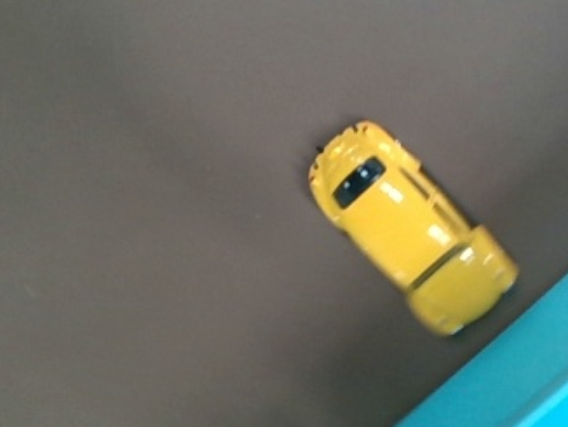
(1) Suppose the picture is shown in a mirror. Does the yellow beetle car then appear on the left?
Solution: Yes.
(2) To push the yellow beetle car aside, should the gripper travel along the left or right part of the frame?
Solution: Right.
